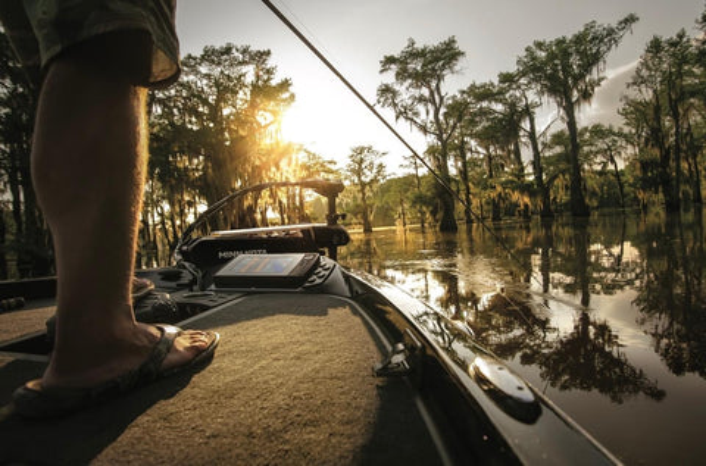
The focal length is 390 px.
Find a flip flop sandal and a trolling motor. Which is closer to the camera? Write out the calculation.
Flip flop sandal: at (111, 388), depth ≈ 48.9 cm
Trolling motor: at (262, 237), depth ≈ 152.6 cm
Depths: 48.9 < 152.6
Closer: flip flop sandal
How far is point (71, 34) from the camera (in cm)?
52.2
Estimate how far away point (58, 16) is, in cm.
51.8
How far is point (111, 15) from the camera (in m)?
0.53
